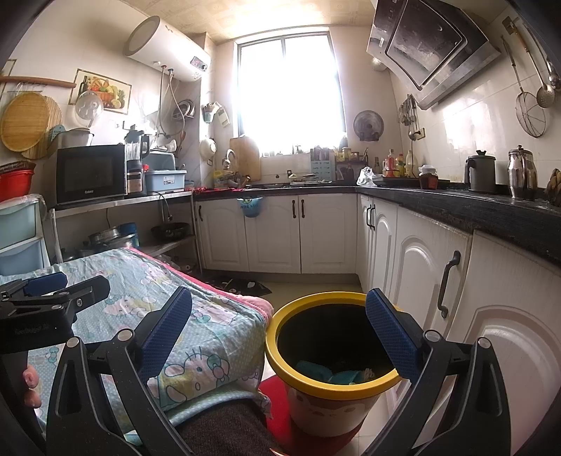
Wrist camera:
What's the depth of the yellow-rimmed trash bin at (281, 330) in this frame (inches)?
It's about 14.5in away.
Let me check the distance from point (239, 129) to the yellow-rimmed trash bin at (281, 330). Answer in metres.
approx 2.198m
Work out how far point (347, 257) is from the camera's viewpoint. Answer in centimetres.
Maybe 149.7cm.
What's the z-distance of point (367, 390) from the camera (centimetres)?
The depth is 19.7cm.
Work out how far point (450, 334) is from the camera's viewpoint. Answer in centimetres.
Point (450, 334) sits about 25.0cm away.
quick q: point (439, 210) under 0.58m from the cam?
Yes.
